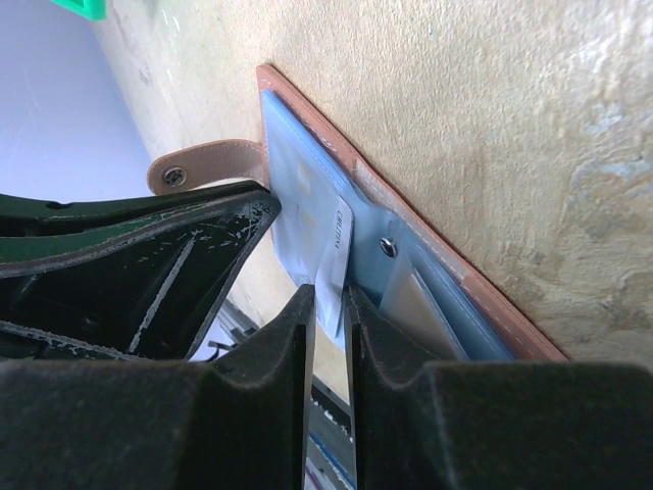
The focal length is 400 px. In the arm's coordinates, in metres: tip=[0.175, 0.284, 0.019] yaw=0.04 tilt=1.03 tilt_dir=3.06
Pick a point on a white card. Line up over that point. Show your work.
White card: pixel (332, 271)
Spot straight below the gripper: (333, 291)
Error right in the picture ≈ -0.001 m
Error up in the picture ≈ 0.010 m
Picture right, in the arm's axes = (cos(yaw), sin(yaw)) = (cos(0.04), sin(0.04)) = (0.999, 0.040)
Picture up, in the arm's axes = (-sin(yaw), cos(yaw)) = (-0.040, 0.999)
Move = error right × picture right + error up × picture up = -0.001 × (0.999, 0.040) + 0.010 × (-0.040, 0.999) = (-0.001, 0.010) m
New position = tip + move = (0.175, 0.284) + (-0.001, 0.010) = (0.174, 0.294) m
Length of the move = √((-0.001)² + 0.010²) = 0.010 m
Already lined up (within 0.02 m)? 0.010 < 0.02, so yes
